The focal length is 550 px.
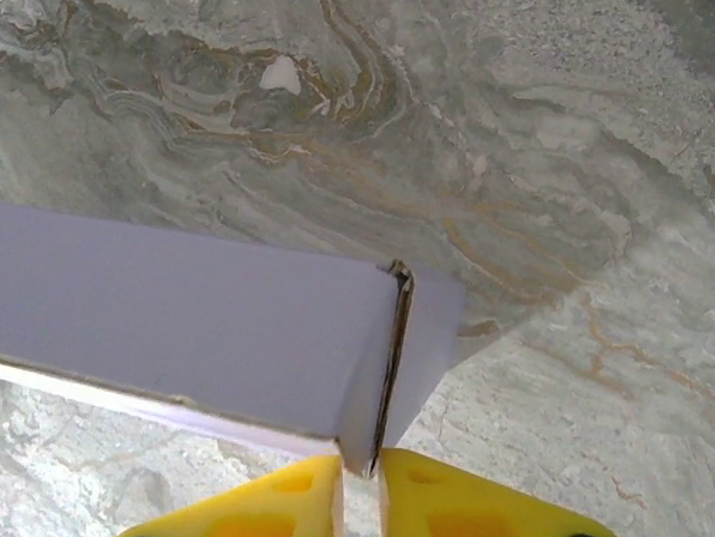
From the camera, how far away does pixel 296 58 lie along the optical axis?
0.264 metres

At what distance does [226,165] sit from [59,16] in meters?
0.137

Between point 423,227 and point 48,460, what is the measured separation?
23.1 centimetres

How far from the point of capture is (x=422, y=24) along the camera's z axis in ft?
0.818

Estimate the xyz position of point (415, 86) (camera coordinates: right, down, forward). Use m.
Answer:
(0.026, -0.082, 0.249)

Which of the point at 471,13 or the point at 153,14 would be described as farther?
the point at 153,14

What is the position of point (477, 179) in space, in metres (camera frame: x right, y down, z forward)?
(0.052, -0.039, 0.240)

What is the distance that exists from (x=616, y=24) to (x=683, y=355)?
0.138 metres

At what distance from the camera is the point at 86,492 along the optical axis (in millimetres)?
281

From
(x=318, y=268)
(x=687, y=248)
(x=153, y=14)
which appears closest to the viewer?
(x=318, y=268)

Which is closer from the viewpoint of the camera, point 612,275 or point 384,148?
point 612,275

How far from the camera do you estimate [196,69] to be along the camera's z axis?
0.277 metres

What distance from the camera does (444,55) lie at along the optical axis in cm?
24.6

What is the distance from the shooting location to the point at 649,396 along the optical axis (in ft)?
0.716

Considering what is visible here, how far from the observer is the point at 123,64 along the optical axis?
11.36 inches

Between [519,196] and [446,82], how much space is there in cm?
6.1

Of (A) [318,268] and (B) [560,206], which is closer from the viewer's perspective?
(A) [318,268]

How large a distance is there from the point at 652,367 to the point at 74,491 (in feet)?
0.929

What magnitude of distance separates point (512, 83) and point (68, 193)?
0.762 feet

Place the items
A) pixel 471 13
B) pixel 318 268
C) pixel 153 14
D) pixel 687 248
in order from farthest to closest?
pixel 153 14, pixel 471 13, pixel 687 248, pixel 318 268

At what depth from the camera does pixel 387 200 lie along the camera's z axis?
0.249m

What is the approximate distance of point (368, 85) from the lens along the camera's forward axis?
0.254 metres

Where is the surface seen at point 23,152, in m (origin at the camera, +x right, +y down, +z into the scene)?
(-0.185, -0.064, 0.302)
